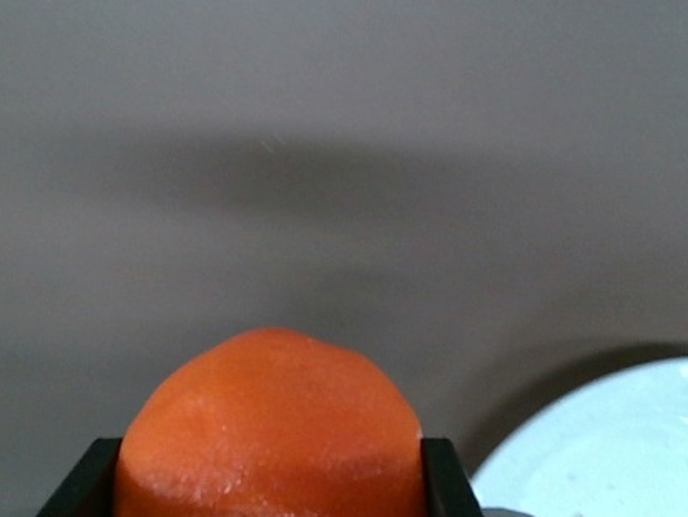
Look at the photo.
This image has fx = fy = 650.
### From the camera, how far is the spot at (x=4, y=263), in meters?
Approx. 0.281 metres

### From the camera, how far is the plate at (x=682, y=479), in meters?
Approx. 0.361 metres

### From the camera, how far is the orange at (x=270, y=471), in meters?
Approx. 0.127 metres

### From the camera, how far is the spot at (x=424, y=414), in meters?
Approx. 0.333 metres

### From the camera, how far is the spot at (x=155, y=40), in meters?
Approx. 0.256 metres

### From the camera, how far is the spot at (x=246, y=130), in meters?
Approx. 0.273 metres

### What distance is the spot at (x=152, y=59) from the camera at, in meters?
Approx. 0.258 metres

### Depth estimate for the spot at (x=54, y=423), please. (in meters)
Approx. 0.311 metres

